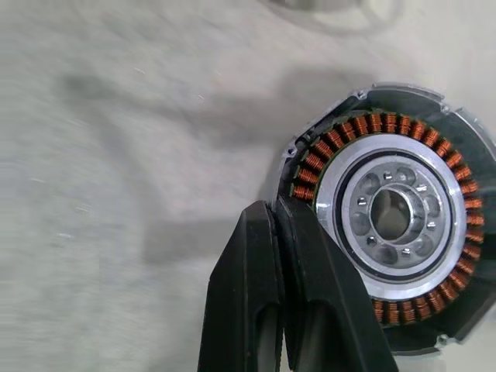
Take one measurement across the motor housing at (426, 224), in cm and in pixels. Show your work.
Actual size ≈ 9.1 cm
Edge pixels: (332, 106), (491, 305)
Apparent size = √((491 − 332)² + (305 − 106)²) = 255 px
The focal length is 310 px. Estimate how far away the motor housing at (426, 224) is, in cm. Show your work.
Depth = focal length × actual size ÷ apparent size = 310 × 9.1 ÷ 255 = 11.1 cm
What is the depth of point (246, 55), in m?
0.153
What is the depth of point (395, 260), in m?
0.111
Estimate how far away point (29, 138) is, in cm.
11.8
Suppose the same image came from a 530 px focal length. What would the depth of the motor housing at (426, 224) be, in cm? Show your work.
Depth = focal length × actual size ÷ apparent size = 530 × 9.1 ÷ 255 = 18.9 cm
